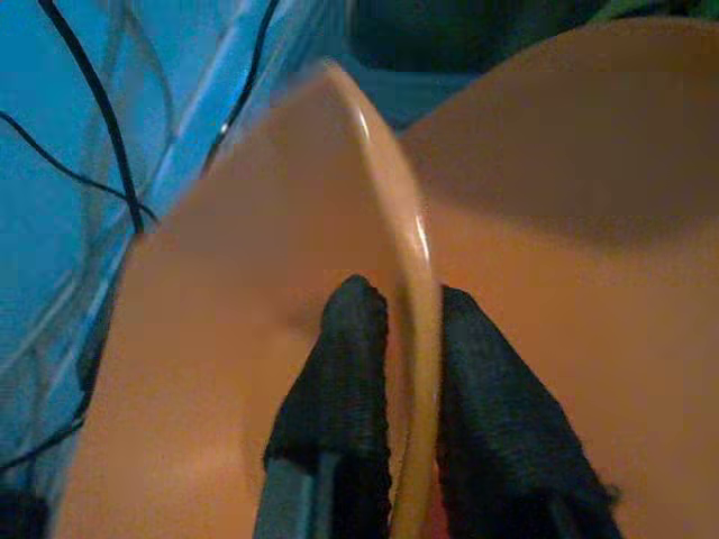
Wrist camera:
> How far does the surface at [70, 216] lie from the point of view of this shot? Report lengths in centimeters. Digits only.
36.5
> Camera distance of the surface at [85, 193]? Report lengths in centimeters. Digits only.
36.4
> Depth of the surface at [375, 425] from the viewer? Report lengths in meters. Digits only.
0.062
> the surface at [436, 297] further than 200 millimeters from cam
No
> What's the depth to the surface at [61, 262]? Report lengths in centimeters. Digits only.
37.8
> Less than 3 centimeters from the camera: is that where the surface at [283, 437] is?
No
